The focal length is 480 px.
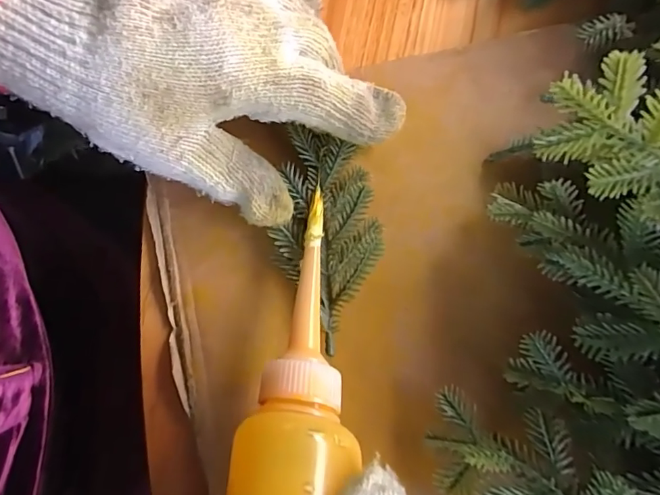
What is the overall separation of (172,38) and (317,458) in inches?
5.87

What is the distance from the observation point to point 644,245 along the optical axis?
0.196 m

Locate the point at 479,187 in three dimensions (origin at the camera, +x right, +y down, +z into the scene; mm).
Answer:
(72, -31, 248)

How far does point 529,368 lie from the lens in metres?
0.211

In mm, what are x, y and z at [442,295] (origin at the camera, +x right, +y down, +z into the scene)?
(50, 21, 234)

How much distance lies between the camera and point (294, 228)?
22.2 centimetres

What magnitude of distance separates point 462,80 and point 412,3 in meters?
0.059

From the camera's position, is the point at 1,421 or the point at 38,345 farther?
the point at 38,345

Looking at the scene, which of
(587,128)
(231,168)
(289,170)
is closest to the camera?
(587,128)

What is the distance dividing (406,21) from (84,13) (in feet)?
0.588

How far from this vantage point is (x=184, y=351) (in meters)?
0.218

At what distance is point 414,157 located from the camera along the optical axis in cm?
24.5

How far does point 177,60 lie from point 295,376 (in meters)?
0.121

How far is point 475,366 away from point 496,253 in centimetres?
5.2

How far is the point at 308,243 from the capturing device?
211 mm

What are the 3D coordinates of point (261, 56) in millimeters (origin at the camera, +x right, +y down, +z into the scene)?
(-26, -73, 176)

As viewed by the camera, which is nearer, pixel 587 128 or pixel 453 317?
pixel 587 128

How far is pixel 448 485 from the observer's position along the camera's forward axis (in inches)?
7.92

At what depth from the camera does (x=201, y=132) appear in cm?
18.9

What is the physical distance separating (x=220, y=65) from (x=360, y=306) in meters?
0.122

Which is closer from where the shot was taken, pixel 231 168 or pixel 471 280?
pixel 231 168

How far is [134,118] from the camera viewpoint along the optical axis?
0.570 feet

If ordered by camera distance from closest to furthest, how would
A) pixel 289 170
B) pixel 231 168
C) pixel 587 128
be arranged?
pixel 587 128 → pixel 231 168 → pixel 289 170
